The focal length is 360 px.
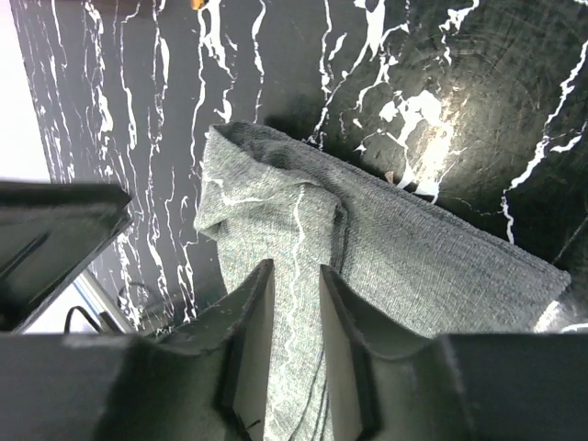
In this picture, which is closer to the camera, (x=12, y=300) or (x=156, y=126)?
(x=12, y=300)

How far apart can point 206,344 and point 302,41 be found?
141 mm

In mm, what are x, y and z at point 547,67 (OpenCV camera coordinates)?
(73, -46, 105)

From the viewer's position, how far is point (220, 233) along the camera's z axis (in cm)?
21.1

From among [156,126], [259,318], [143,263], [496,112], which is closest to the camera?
[259,318]

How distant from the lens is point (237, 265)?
0.700 ft

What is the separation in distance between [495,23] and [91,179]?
42.9 cm

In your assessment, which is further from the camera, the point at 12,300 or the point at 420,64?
the point at 12,300

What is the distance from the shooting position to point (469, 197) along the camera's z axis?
0.131 meters

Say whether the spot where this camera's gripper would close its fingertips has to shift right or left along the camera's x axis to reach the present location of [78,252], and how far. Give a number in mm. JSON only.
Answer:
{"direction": "left", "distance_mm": 107}

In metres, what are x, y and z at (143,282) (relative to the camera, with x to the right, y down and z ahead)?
(-0.172, 0.065, 0.401)

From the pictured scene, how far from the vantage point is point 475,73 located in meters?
0.118

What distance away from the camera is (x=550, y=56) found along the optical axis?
0.103 m

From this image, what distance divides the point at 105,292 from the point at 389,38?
538mm

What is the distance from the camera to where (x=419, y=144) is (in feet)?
0.453

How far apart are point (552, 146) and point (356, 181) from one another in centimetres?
6.9

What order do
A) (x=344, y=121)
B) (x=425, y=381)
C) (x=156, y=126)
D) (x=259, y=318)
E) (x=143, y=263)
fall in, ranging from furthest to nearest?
1. (x=143, y=263)
2. (x=156, y=126)
3. (x=344, y=121)
4. (x=259, y=318)
5. (x=425, y=381)

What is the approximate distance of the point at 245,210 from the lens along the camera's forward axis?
0.611 ft

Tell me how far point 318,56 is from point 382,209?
0.238 ft

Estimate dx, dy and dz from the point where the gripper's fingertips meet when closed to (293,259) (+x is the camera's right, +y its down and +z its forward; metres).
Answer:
(0.000, -0.001, 0.035)

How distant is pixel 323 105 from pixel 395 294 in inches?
3.53

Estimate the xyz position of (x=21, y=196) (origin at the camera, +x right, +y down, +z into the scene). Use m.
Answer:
(-0.133, -0.014, 0.171)

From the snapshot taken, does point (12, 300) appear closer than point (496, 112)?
No

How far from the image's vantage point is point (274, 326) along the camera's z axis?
8.48 inches

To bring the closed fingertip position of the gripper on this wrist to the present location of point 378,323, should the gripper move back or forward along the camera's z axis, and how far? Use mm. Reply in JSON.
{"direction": "back", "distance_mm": 66}

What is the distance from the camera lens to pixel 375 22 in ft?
0.443

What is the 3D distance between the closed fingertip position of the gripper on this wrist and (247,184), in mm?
47
